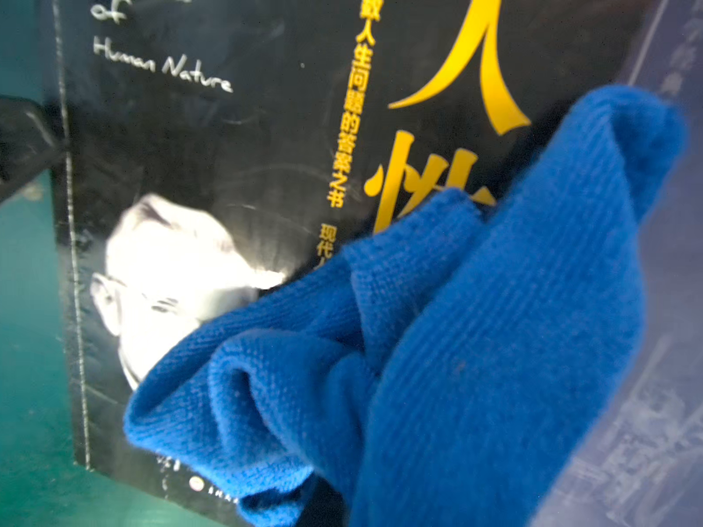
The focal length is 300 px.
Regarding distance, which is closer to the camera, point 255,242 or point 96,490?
point 255,242

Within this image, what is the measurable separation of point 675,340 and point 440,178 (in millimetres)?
84

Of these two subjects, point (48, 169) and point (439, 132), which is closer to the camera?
point (439, 132)

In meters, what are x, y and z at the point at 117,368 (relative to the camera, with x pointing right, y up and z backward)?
(-0.094, -0.039, -0.124)

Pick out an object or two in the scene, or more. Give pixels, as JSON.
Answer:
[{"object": "crumpled blue cloth", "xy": [470, 319]}]

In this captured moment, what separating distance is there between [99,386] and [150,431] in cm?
6.8

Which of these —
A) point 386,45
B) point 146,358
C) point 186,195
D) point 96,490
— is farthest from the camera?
point 96,490

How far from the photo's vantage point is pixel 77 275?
113mm

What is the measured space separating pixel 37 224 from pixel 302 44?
0.112 meters

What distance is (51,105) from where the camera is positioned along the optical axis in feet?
0.311

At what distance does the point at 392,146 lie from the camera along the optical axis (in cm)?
8.1

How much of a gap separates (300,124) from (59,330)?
126 millimetres

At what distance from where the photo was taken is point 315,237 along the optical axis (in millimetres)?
93

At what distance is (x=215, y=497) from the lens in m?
0.140

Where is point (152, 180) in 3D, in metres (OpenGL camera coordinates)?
(-0.063, 0.025, -0.097)

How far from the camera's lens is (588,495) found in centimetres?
10.5

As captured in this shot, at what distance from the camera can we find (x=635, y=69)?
0.218 feet

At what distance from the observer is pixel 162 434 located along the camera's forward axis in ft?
0.276
